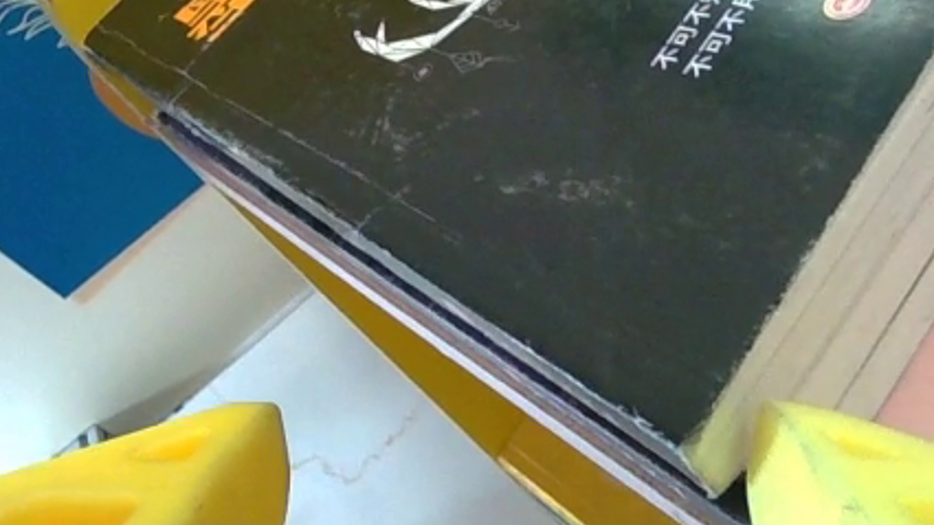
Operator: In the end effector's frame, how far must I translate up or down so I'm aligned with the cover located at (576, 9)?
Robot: Go 28 mm up.
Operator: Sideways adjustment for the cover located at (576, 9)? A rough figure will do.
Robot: 9 mm right, approximately.
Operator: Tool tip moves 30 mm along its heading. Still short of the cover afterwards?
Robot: yes
